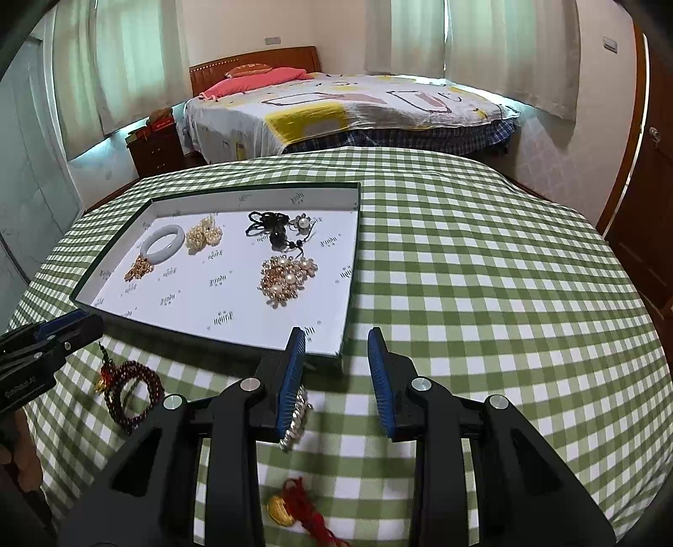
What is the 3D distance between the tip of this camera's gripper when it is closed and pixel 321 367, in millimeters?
36

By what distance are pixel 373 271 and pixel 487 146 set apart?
1.265 metres

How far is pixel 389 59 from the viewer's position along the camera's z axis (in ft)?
4.684

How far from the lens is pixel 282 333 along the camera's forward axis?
7.57 inches

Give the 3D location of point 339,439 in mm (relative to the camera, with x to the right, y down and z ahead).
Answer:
(2, 103, 136)

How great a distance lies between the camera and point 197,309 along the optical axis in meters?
0.211

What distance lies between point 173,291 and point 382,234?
228 millimetres

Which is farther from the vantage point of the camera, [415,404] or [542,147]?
[542,147]

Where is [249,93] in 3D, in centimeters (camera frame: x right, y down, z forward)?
(-57.7, -118.3, 135.7)

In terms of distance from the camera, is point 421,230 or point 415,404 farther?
point 421,230

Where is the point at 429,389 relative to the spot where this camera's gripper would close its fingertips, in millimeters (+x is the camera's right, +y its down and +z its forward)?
(27, -1, -60)

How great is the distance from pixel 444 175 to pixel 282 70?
2.124 metres

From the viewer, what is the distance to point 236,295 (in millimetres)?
221

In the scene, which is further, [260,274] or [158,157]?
[158,157]

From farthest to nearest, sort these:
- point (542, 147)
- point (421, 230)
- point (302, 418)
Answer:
point (542, 147), point (421, 230), point (302, 418)

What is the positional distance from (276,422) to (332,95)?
2.882 feet

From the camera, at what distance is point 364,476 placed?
0.386 ft

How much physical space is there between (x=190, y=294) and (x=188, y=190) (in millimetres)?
278

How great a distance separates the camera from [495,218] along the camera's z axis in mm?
291

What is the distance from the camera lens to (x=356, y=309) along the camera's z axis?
0.206 metres

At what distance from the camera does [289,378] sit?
0.081 m

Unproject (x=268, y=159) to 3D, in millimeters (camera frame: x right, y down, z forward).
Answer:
(-139, -231, 488)

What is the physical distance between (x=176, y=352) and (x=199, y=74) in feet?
8.453

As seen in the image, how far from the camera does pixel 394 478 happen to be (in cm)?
11.5

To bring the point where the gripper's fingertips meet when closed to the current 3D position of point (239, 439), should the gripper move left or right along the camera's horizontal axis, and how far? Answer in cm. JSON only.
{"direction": "left", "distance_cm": 2.5}

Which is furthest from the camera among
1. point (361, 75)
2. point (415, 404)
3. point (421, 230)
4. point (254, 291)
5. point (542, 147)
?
point (361, 75)

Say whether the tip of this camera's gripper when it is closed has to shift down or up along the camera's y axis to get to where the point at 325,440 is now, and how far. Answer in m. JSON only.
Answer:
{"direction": "down", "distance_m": 0.068}
